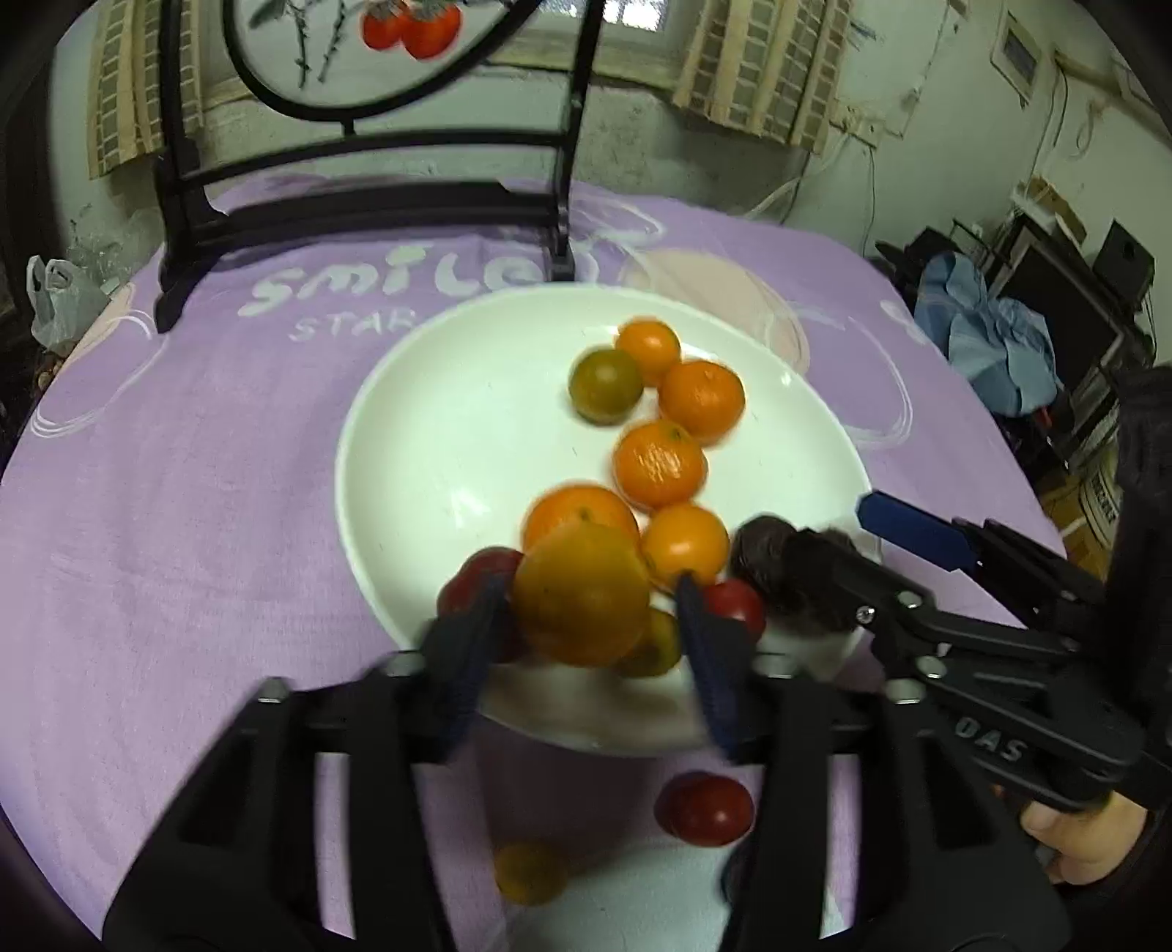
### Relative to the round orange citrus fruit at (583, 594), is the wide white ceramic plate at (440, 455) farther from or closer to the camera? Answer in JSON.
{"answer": "farther"}

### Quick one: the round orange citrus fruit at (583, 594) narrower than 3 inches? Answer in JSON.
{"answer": true}

